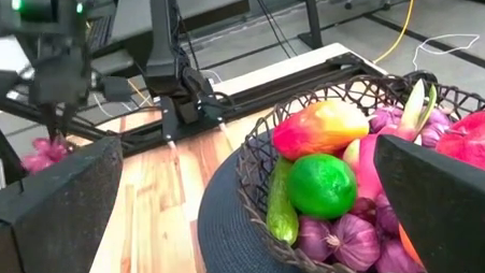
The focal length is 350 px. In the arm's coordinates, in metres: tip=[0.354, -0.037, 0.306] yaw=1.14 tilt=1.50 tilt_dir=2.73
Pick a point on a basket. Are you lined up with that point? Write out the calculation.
Basket: pixel (354, 186)
Where the gripper would land, going straight down: below the picture
Offset right in the picture ≈ 0.073 m
Offset up in the picture ≈ 0.180 m
Picture right, in the arm's axes = (cos(yaw), sin(yaw)) = (cos(1.14), sin(1.14)) = (0.418, 0.909)
Picture up, in the arm's axes = (-sin(yaw), cos(yaw)) = (-0.909, 0.418)
Move = offset right × picture right + offset up × picture up = 0.073 × (0.418, 0.909) + 0.180 × (-0.909, 0.418) = (-0.133, 0.142) m
New position = tip + move = (0.354, -0.037) + (-0.133, 0.142) = (0.221, 0.105) m
Distance to move = √((-0.133)² + 0.142²) = 0.195 m
Lined up (within 0.02 m)? 0.195 ≥ 0.02, so no
